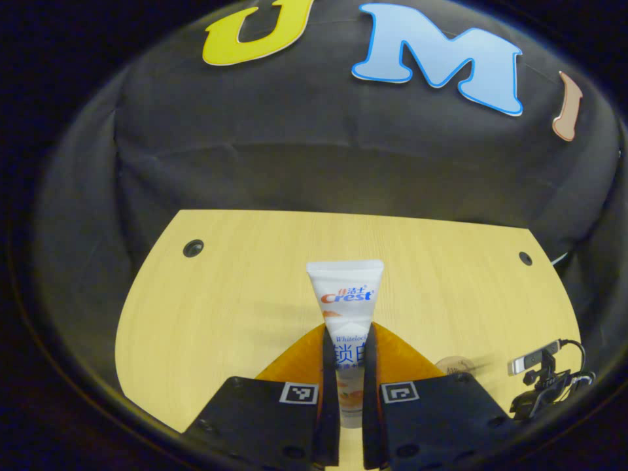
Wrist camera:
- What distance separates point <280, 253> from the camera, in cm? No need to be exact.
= 46
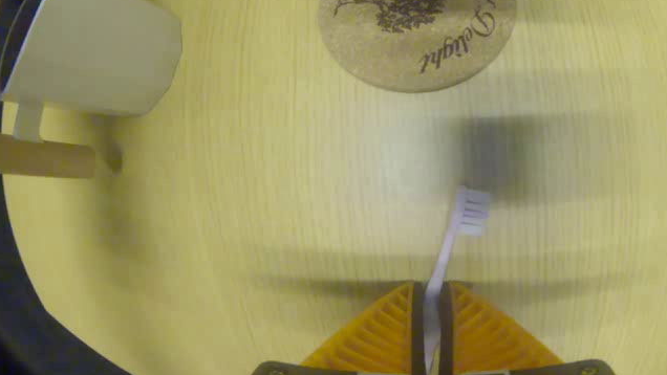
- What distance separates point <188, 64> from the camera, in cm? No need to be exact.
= 17
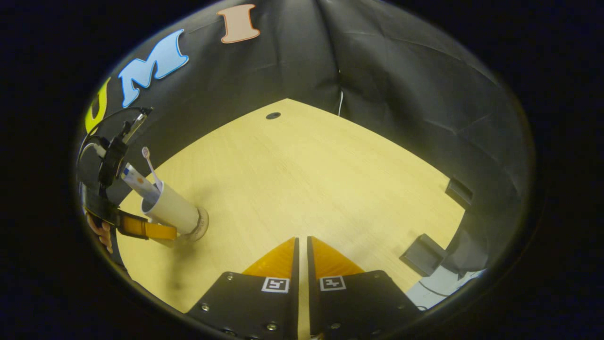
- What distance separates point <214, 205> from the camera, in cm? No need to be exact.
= 28
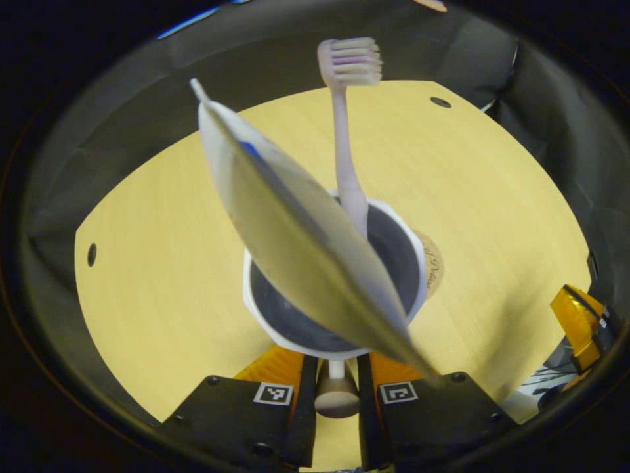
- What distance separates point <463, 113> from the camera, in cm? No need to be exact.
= 34
